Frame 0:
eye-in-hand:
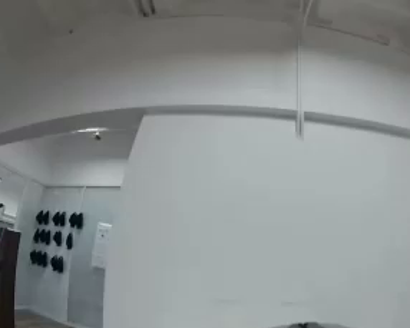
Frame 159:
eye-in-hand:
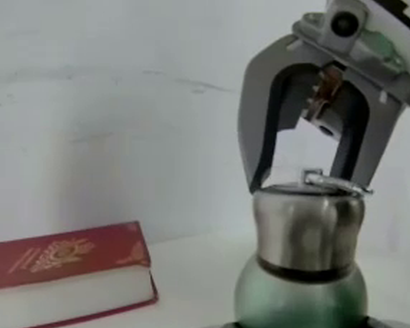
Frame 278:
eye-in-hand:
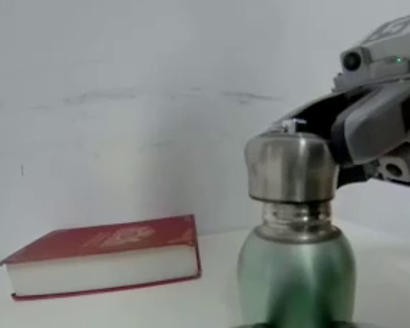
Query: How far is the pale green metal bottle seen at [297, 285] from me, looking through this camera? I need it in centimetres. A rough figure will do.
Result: ~9 centimetres.
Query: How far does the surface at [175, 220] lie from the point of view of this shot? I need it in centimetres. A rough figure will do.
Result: ~41 centimetres.
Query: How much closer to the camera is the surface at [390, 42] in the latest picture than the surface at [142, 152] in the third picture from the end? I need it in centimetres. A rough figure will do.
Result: 131 centimetres.
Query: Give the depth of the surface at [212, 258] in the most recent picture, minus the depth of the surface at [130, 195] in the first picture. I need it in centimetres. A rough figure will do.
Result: -99 centimetres.
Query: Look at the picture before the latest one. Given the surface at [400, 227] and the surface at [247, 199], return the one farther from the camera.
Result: The surface at [400, 227].
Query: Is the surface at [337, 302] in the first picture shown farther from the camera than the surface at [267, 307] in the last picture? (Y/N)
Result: Y.
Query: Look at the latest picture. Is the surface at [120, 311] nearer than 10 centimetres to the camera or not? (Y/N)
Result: N.
